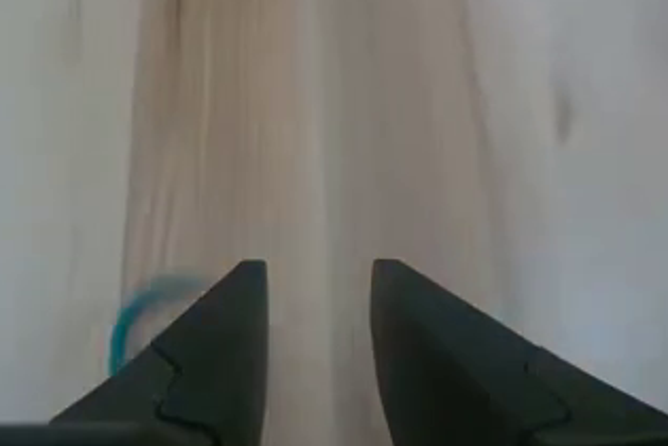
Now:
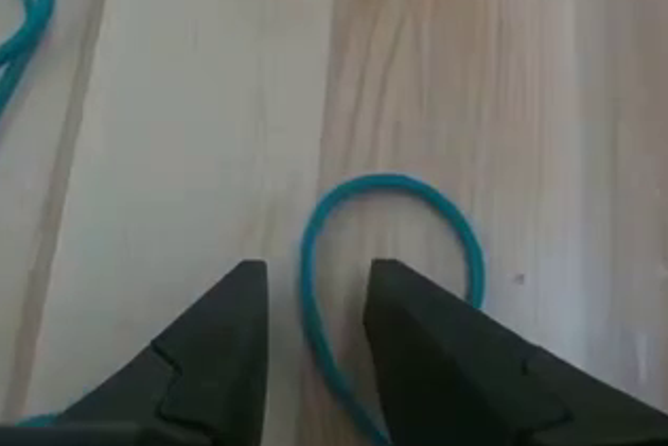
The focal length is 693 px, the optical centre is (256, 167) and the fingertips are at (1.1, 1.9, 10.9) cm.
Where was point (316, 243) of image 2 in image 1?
[129, 336]
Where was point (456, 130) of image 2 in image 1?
[228, 229]
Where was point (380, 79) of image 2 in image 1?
[168, 196]
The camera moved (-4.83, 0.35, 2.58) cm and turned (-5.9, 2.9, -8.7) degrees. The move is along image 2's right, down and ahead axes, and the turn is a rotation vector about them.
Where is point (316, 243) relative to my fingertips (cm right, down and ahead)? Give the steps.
Same point in image 1: (129, 336)
Lens distortion: small
Corrected for the turn = (129, 336) rotated by (5.9, -2.9, 8.7) degrees = (76, 240)
Shift in x = 76 - 316 = -240 px
Pixels from centre = 76 - 256 = -180 px
Depth = (focal length * move right - pixels from centre * move ahead) / shift = (693 * (-4.83) - (-180) * 2.58) / (-240) = (-3347.19 - (-464.4)) / (-240) = -2882.79 / (-240) = 12.0 cm
Right of the camera = (x - centre x) * depth / focal length = (316 - 256) * 12.0 / 693 = 1.0 cm
Down from the camera = (y - centre y) * depth / focal length = (243 - 167) * 12.0 / 693 = 1.3 cm
Offset = (right, down, depth) - fingertips = (1.0, 1.3, 12.0) - (1.1, 1.9, 10.9) = (-0.1, -0.6, 1.1) cm
Would the fingertips close on that exact spot? maybe
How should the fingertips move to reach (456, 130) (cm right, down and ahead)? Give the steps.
Same point in image 1: (228, 229)
Lens distortion: small
Corrected for the turn = (228, 229) rotated by (5.9, -2.9, 8.7) degrees = (189, 150)
Shift in x = 189 - 456 = -267 px
Pixels from centre = 189 - 256 = -67 px
Depth = (focal length * move right - pixels from centre * move ahead) / shift = (693 * (-4.83) - (-67) * 2.58) / (-267) = (-3347.19 - (-172.86)) / (-267) = -3174.33 / (-267) = 11.9 cm
Right of the camera = (x - centre x) * depth / focal length = (456 - 256) * 11.9 / 693 = 3.4 cm
Down from the camera = (y - centre y) * depth / focal length = (130 - 167) * 11.9 / 693 = -0.6 cm
Offset = (right, down, depth) - fingertips = (3.4, -0.6, 11.9) - (1.1, 1.9, 10.9) = (2.3, -2.5, 1.0) cm
Would the fingertips close on that exact spot? no
